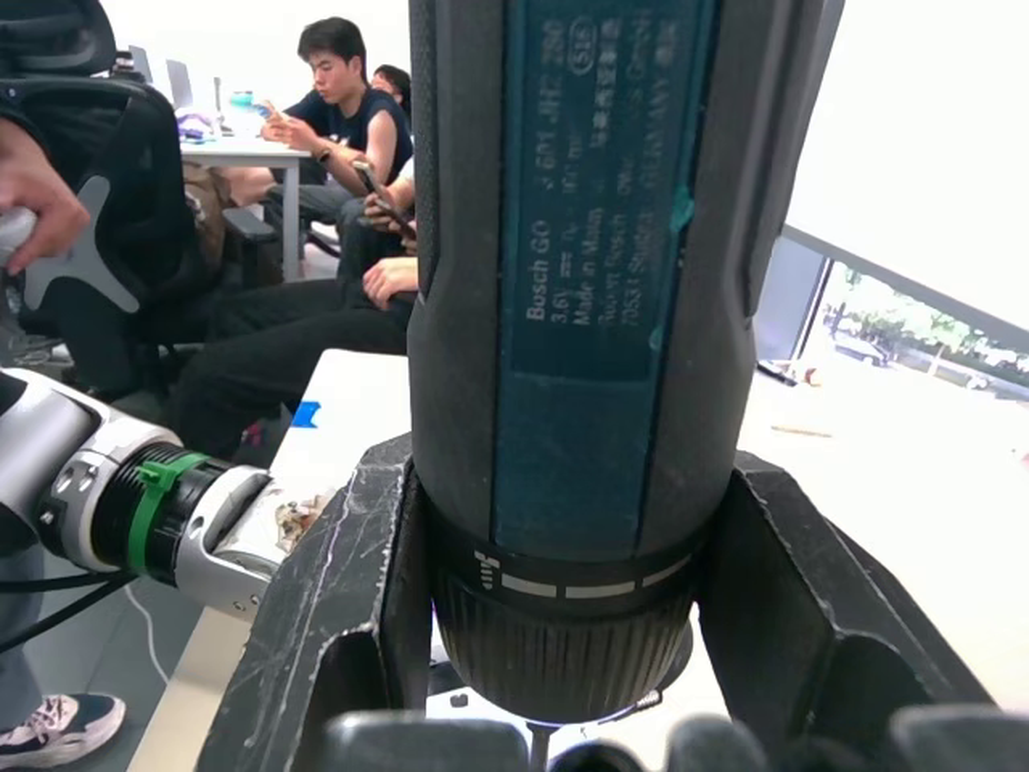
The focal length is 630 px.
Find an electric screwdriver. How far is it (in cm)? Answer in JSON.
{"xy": [608, 143], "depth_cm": 5.3}
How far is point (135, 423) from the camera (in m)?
0.284
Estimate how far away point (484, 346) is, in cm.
6.0
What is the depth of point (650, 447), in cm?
6.2
